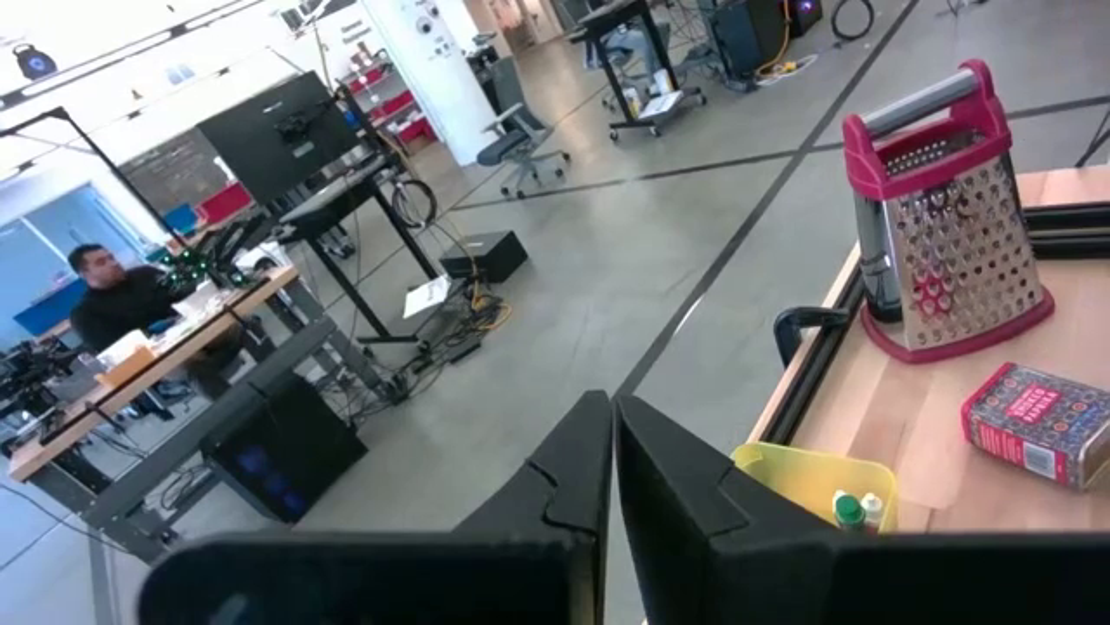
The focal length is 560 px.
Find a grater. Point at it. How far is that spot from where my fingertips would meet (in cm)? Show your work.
Where the fingertips would meet: at (612, 416), depth ~ 11.0 cm
Grater: at (958, 296), depth ~ 51.1 cm
Forward = object depth - fingertip depth = 51.1 - 11.0 = 40.1 cm
Right of the fingertips ~ 35.6 cm
Down from the fingertips ~ -3.9 cm
Total distance = sqrt(forward**2 + right**2 + down**2) = sqrt(40.1**2 + 35.6**2 + (-3.9)**2) = 53.8 cm
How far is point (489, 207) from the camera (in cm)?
479.7
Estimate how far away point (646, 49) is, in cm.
452.3
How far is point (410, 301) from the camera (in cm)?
345.6
